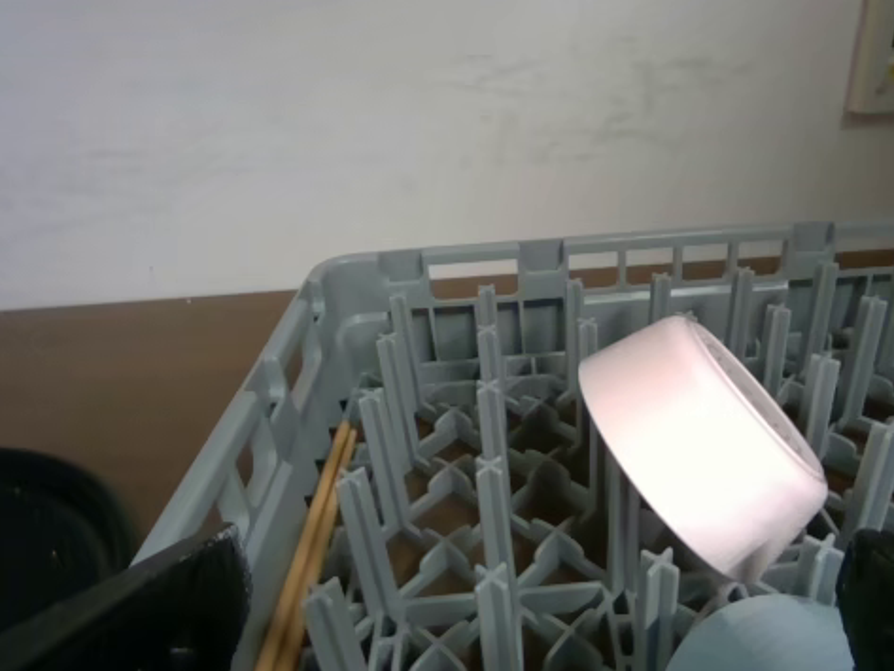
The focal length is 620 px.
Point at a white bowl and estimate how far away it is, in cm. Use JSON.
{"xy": [715, 456], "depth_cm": 22.0}
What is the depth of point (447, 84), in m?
0.547
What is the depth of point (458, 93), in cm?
55.2
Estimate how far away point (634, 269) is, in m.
0.476
